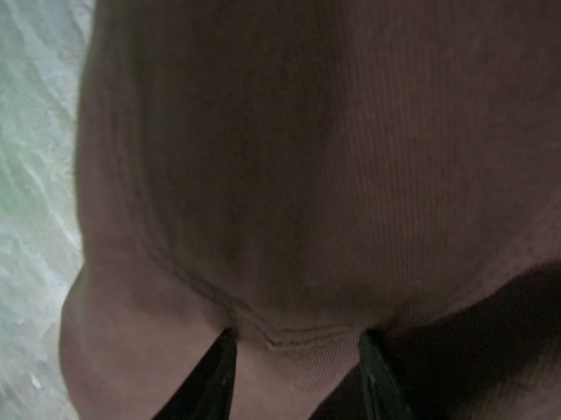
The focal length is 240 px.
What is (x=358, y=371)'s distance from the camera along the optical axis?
9.4 cm

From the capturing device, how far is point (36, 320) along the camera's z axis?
236 millimetres

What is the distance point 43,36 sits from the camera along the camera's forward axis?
0.132 meters

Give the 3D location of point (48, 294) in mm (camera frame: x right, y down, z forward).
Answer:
(-193, 66, 214)

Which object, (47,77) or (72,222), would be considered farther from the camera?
(72,222)

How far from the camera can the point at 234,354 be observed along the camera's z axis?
9.3 centimetres

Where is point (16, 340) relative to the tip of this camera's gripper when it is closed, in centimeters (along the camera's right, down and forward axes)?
(-27.4, 7.4, 16.9)

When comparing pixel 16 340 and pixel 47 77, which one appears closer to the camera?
pixel 47 77

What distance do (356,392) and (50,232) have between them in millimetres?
224

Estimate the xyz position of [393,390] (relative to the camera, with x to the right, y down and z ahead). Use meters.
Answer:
(0.031, 0.046, 0.063)

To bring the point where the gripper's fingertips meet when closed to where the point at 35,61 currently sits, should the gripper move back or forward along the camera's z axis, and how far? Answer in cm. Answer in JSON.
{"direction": "forward", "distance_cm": 4.5}

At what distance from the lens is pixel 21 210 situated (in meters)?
0.189

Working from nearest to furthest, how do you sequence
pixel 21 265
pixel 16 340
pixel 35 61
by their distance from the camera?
1. pixel 35 61
2. pixel 21 265
3. pixel 16 340

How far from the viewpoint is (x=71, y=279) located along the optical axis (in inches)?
7.68

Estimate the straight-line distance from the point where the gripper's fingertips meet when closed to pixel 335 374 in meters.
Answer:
0.022

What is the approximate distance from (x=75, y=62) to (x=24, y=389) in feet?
1.201

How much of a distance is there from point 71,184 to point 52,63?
6.5 centimetres

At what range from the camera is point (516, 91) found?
0.055 meters

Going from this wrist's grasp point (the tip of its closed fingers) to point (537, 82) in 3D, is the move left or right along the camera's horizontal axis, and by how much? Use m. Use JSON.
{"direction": "right", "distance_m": 0.057}

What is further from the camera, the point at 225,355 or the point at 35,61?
the point at 35,61

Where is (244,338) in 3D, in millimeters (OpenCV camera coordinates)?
(-15, 51, 102)

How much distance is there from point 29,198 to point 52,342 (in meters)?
0.140

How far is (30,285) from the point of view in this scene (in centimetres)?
22.0

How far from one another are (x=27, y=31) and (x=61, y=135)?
50 millimetres

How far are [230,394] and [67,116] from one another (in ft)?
0.533

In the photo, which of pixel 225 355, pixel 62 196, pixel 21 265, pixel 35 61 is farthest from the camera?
pixel 21 265

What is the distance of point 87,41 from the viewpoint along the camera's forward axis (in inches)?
4.84
